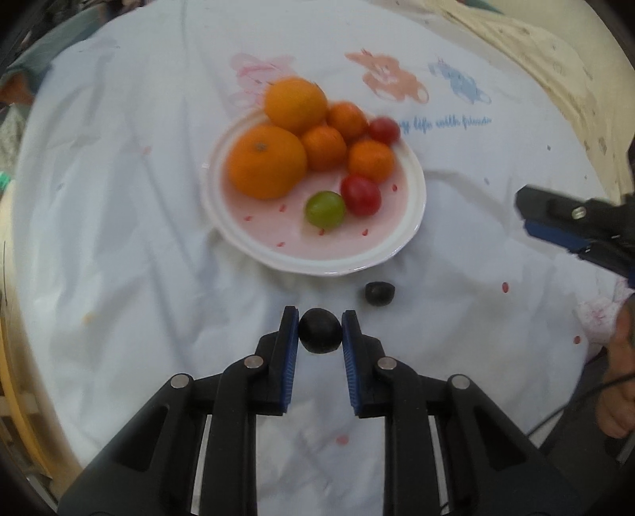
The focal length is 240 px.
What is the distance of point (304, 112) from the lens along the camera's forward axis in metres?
0.183

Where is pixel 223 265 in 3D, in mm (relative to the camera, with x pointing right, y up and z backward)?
(-72, -8, -175)

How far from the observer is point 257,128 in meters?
0.173

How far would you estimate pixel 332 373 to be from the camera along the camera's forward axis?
16.4 cm

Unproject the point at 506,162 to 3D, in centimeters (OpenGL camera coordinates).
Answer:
(26.8, 13.1, -25.4)

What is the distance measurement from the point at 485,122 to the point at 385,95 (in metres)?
0.178

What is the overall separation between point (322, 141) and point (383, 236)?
3.77 inches

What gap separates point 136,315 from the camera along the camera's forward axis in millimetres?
141

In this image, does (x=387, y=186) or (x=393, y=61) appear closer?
(x=387, y=186)

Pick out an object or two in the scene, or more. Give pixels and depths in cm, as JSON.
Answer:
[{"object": "dark round grape", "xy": [320, 330], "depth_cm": 10.9}, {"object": "white plate", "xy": [337, 258], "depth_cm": 18.4}, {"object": "green grape", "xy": [324, 208], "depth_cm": 18.7}]

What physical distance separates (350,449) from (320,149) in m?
0.244

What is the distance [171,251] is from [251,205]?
7.7 cm

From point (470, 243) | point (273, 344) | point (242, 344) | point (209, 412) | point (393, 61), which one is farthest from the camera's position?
point (393, 61)

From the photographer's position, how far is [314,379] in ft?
0.524

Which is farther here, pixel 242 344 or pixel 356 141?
pixel 356 141

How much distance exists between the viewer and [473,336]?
18.1cm

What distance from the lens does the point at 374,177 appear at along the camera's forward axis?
0.673ft

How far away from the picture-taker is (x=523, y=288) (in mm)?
197
